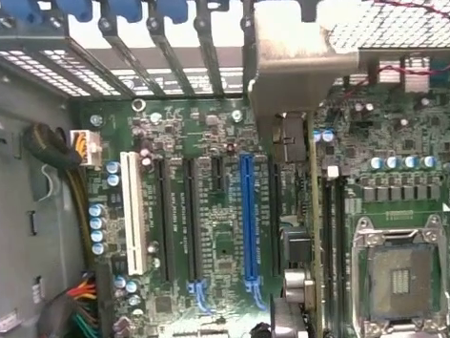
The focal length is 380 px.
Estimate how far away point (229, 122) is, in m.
0.274
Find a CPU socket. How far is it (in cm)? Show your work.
Location: (399, 269)
Opposite edges: (398, 228), (401, 330)
Size in pixels = sqrt((401 - 398)^2 + (330 - 228)^2) = 102 px
Actual size ≈ 7.9 cm
Distance = focal length * actual size / size in pixels = 380 * 7.9 / 102 = 29.4 cm
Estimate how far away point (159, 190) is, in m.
0.268
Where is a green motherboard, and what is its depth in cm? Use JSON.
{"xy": [399, 152], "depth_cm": 28.4}
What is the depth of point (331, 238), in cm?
28.4
